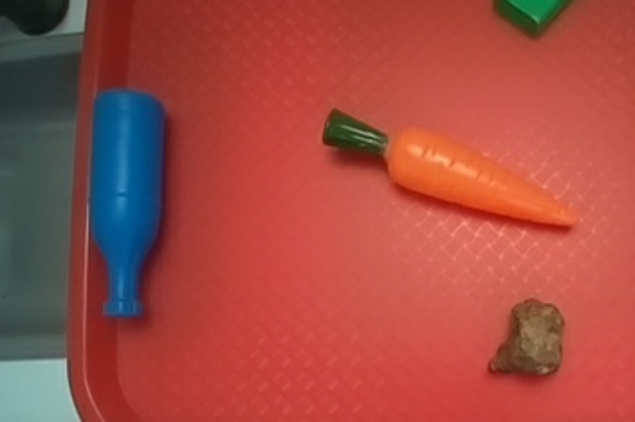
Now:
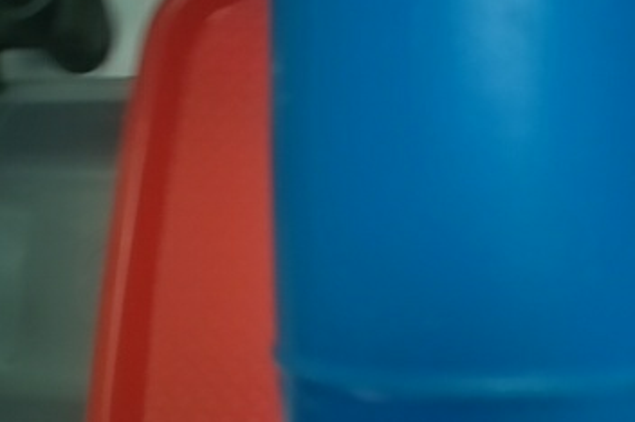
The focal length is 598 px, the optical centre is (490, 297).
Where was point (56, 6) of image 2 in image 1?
out of view
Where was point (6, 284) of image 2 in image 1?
out of view
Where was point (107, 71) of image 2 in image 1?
[63, 28]
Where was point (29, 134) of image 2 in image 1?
[3, 93]
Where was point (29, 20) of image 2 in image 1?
out of view
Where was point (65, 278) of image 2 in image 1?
[44, 211]
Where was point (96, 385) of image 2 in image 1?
[77, 288]
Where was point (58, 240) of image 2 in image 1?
[35, 180]
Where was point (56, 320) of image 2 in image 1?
[40, 247]
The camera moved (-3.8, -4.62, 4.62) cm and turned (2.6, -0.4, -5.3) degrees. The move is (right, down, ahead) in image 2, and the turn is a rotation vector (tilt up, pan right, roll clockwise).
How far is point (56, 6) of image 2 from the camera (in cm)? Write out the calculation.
Same point in image 1: out of view, so can't triangulate
Estimated depth ≈ 23.3 cm
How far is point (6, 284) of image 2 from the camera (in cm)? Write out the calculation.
Same point in image 1: out of view, so can't triangulate
Estimated depth ≈ 27.0 cm
